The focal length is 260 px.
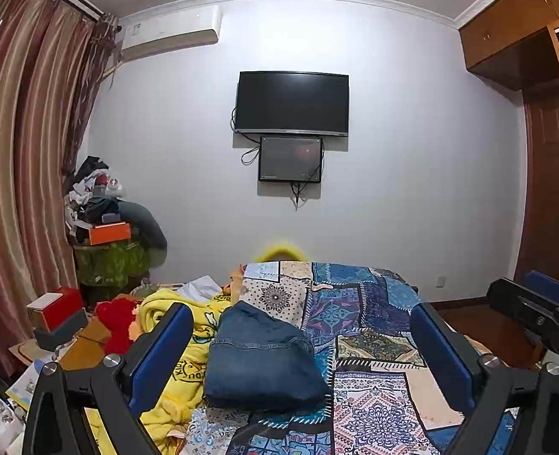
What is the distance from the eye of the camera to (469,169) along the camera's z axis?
5.274ft

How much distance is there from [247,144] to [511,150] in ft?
7.399

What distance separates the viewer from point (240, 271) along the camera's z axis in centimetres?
94.9

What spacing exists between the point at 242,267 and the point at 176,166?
3.579 ft

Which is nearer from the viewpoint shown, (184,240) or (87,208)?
(87,208)

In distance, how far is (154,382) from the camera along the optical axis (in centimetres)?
7.8

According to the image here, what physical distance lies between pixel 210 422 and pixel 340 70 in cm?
194.6

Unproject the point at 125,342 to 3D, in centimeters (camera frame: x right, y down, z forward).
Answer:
(-41.2, 29.6, 55.1)

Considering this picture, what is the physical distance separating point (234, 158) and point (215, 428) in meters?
1.557

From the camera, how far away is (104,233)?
1.279 metres

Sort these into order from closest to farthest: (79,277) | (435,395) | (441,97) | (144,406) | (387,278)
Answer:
(144,406), (435,395), (387,278), (79,277), (441,97)

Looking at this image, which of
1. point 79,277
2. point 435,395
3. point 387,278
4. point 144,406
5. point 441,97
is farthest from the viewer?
point 441,97

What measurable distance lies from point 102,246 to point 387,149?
1946 millimetres

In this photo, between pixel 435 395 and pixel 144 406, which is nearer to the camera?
pixel 144 406

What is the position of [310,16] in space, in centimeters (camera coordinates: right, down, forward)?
(18.9, -157.8, 146.6)

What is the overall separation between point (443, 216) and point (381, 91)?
103.3 cm

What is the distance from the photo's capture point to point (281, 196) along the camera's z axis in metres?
1.717

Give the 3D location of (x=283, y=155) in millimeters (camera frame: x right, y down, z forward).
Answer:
(23, -448, 1597)

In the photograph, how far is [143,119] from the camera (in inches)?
64.71

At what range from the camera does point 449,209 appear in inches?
65.89

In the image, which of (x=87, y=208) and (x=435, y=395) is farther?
(x=87, y=208)

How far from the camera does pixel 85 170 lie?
159.0 centimetres

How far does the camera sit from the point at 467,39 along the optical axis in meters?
1.297
